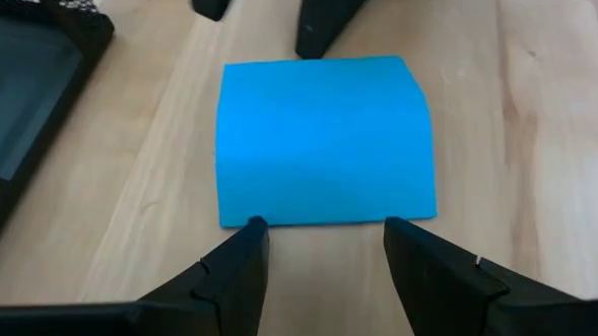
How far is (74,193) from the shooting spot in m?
0.118

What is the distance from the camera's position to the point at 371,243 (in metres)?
0.114

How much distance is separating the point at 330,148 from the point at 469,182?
56mm

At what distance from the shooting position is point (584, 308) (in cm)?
4.0

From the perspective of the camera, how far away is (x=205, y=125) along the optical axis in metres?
0.131

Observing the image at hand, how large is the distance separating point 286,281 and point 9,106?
0.428 ft

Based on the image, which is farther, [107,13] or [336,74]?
[107,13]

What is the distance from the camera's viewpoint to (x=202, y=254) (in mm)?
111

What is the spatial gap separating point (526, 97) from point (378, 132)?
7.8cm

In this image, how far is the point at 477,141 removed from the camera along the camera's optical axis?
0.430 feet

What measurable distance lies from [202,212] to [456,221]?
91mm

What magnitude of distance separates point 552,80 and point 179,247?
0.555 ft

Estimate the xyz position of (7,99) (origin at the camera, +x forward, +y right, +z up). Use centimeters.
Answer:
(13.1, -11.8, 2.8)

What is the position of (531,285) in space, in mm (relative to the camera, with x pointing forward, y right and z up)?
(61, 43, -22)

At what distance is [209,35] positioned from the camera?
150mm

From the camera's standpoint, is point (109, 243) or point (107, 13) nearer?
point (109, 243)

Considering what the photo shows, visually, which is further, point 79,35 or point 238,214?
point 79,35

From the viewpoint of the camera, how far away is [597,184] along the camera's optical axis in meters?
0.125

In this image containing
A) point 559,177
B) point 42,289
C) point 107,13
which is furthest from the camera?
point 107,13

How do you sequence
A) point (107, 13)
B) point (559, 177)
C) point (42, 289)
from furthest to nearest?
point (107, 13)
point (559, 177)
point (42, 289)

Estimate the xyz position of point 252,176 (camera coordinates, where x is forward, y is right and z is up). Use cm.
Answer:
(11.1, -1.6, -0.3)

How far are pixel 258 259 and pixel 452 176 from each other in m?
0.082

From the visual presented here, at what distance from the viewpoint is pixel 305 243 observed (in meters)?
0.113
